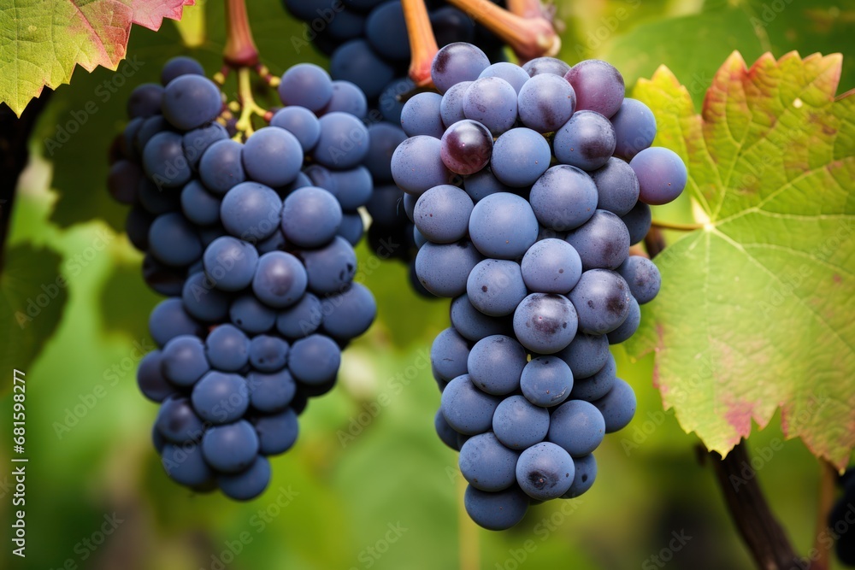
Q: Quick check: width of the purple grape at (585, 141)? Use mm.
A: 17 mm
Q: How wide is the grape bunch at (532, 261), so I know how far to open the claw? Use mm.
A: 66 mm
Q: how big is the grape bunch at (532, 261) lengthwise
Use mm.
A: 128 mm
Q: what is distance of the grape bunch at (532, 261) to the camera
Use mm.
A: 325 mm
